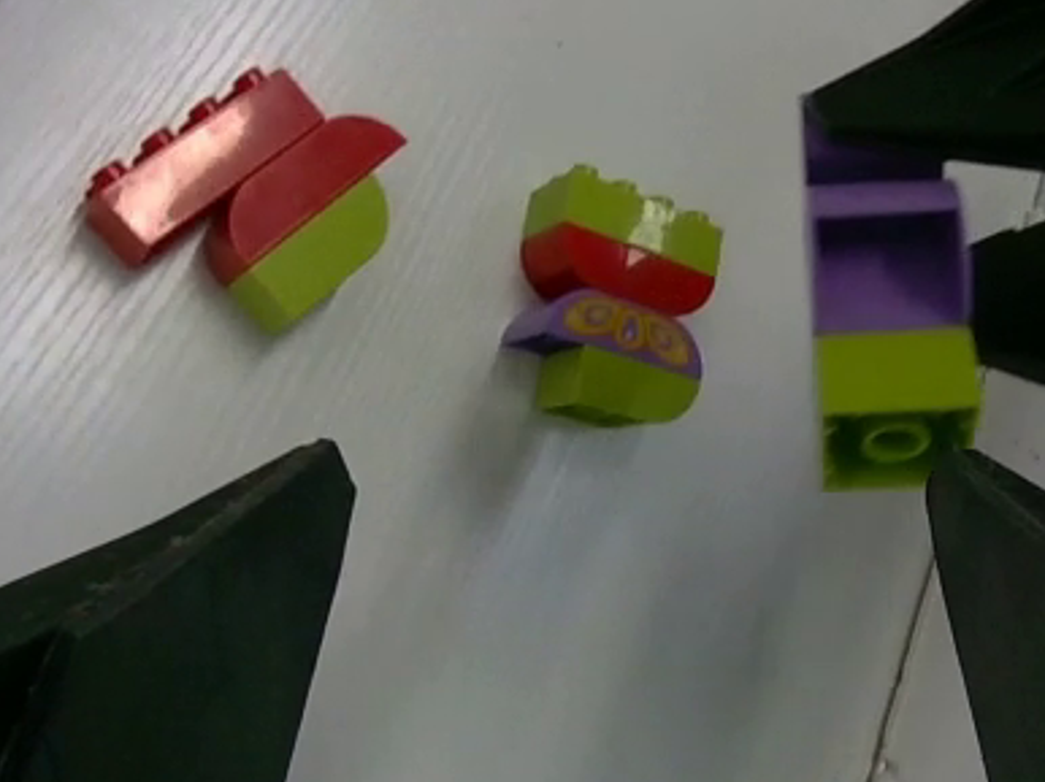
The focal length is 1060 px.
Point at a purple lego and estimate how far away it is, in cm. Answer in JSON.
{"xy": [883, 239], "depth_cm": 22.6}
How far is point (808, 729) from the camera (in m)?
0.416
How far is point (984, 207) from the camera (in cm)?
52.0
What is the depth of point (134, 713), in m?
0.094
